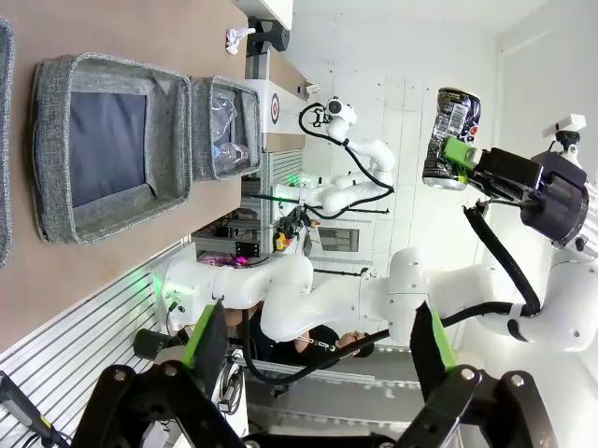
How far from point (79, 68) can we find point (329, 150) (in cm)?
313.0

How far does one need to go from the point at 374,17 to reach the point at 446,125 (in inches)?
139.72

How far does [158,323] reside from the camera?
86.0 centimetres

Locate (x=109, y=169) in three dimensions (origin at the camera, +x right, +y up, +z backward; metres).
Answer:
(-0.292, 0.090, -0.452)

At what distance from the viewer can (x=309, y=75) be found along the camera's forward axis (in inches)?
135.04

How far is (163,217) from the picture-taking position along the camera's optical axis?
0.63 meters

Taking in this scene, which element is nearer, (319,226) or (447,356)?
(447,356)

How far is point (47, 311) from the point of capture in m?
0.35

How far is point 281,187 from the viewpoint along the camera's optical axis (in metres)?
2.03

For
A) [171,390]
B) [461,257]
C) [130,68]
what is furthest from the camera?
[461,257]

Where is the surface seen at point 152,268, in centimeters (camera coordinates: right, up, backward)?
(-39.6, -10.3, -83.2)

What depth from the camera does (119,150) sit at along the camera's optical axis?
46.7 centimetres

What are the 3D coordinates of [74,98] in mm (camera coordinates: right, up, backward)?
(-301, 172, -352)

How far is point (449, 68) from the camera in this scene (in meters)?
3.06

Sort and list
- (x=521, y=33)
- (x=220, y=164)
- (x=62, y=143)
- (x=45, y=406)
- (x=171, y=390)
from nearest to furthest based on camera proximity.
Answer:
(x=171, y=390) → (x=62, y=143) → (x=45, y=406) → (x=220, y=164) → (x=521, y=33)

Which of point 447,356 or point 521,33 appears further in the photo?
point 521,33

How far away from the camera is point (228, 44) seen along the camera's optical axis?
78.5 cm

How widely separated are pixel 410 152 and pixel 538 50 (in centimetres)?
169.4

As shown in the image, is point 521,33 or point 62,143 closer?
point 62,143

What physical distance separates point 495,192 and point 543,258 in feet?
7.52

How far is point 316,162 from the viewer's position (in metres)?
3.41

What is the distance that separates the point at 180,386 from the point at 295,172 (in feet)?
8.22

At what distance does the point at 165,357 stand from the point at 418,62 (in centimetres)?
372.2
